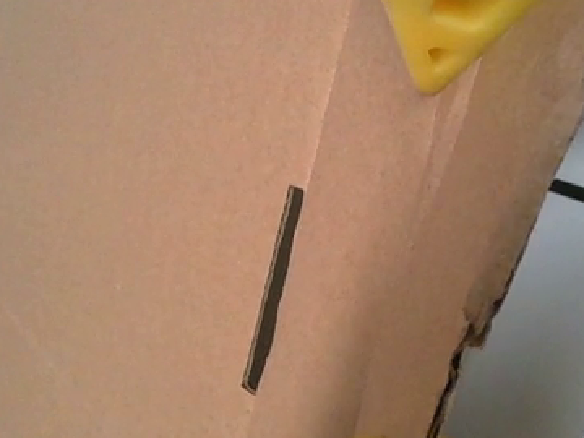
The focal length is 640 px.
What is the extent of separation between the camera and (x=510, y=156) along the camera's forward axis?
7.2cm

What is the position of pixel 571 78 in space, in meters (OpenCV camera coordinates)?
(0.030, -0.015, 0.065)

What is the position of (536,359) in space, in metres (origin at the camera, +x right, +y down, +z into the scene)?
(0.060, 0.034, 0.150)

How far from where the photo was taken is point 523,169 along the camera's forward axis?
0.067m

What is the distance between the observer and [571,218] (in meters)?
0.154

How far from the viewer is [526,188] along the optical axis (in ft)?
0.219

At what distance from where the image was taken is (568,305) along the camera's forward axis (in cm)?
14.8

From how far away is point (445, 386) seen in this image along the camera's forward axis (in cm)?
7.0

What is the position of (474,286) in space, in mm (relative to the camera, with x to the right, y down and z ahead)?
(20, 7, 69)

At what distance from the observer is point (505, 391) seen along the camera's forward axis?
15.4 cm

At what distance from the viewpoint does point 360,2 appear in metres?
0.147

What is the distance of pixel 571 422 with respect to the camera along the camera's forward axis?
140 millimetres
